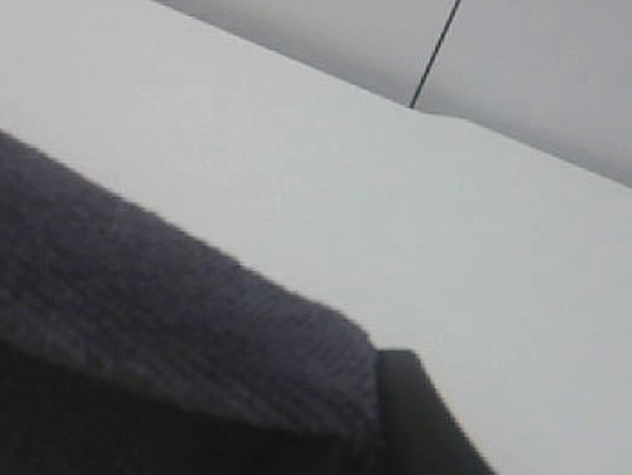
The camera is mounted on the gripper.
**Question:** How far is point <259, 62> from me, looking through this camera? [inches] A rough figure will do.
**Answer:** 28 in

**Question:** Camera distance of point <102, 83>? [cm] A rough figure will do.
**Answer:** 64 cm

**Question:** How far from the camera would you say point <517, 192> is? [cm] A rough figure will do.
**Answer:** 69 cm

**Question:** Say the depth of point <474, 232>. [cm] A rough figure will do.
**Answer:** 64 cm

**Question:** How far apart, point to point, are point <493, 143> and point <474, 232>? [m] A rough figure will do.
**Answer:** 0.12 m

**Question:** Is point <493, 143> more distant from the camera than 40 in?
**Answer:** no

